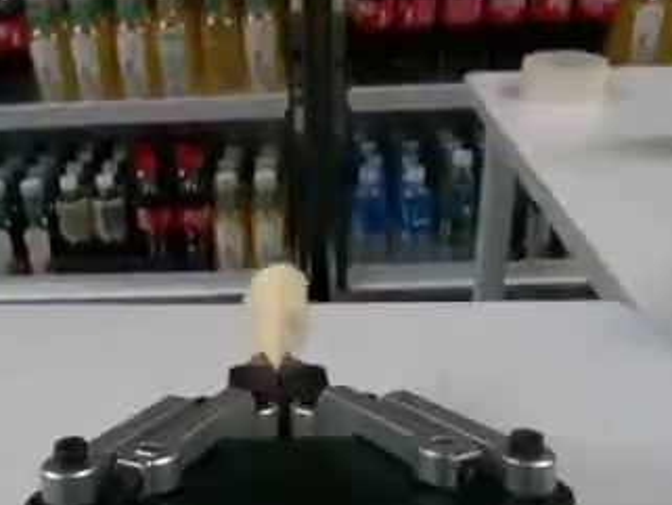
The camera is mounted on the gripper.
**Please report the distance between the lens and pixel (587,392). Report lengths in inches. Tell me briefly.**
Close to 14.7 inches.

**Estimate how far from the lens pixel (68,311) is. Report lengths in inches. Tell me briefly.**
16.9 inches or so.

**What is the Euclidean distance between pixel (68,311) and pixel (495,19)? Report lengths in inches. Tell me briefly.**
~35.7 inches

